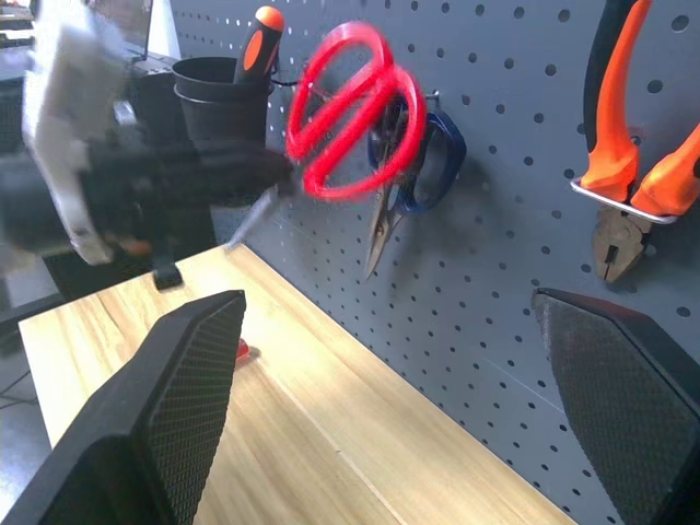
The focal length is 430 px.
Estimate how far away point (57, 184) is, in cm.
20.5
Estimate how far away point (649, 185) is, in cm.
17.4
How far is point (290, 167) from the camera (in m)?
0.291
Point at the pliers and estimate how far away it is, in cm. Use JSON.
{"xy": [669, 190], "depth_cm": 16.9}
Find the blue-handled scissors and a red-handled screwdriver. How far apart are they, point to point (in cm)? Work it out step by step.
Blue-handled scissors: at (409, 202), depth ~ 30.1 cm
Red-handled screwdriver: at (260, 44), depth ~ 35.4 cm
Offset in the image plane ~ 17.9 cm
Depth offset = 35.4 - 30.1 = 5.3 cm
Total distance = sqrt(offset in the image plane**2 + depth offset**2) = sqrt(17.9**2 + 5.3**2) = 18.7 cm
